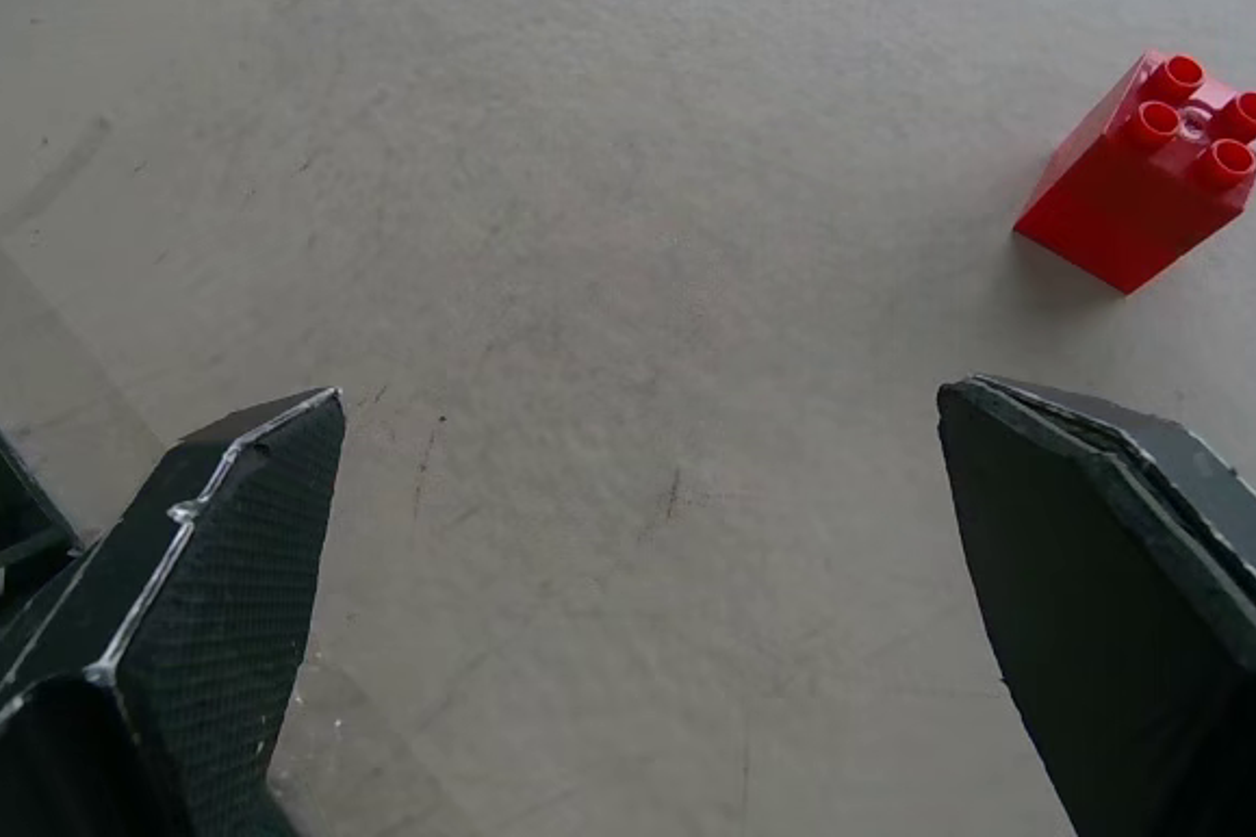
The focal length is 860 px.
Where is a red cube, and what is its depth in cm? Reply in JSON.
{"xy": [1155, 165], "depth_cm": 17.0}
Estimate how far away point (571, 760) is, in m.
0.15
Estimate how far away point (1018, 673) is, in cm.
8.1
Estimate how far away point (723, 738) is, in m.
0.15
